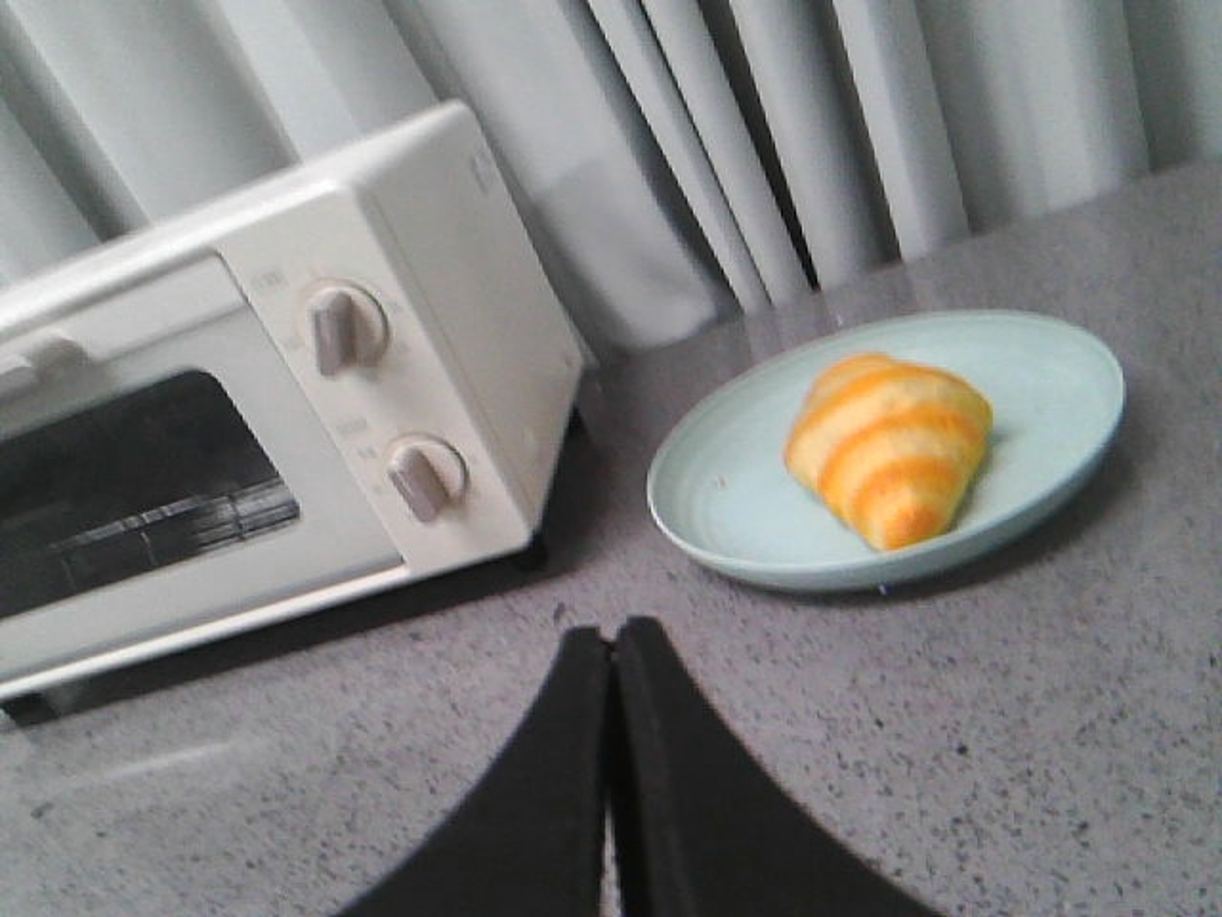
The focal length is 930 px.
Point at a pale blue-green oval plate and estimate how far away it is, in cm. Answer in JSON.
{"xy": [728, 501], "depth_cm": 43.7}
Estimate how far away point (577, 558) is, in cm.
44.9
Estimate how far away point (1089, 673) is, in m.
0.279
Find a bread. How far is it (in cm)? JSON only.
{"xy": [888, 440], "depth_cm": 35.9}
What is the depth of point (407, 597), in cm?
48.2
